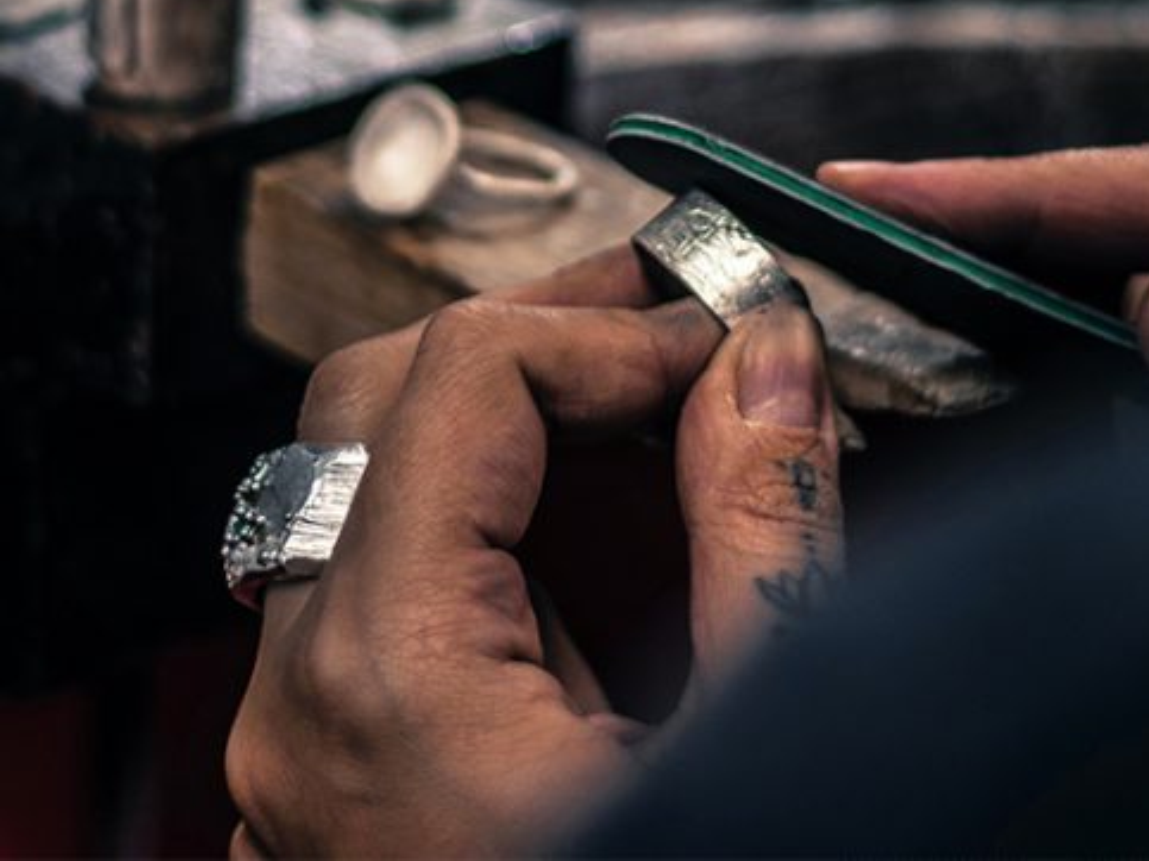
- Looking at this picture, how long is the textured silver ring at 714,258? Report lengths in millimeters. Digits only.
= 21
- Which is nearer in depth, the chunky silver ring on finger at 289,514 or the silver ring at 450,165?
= chunky silver ring on finger
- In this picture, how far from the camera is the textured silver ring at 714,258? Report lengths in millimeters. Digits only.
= 458
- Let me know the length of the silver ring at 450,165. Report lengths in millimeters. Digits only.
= 34
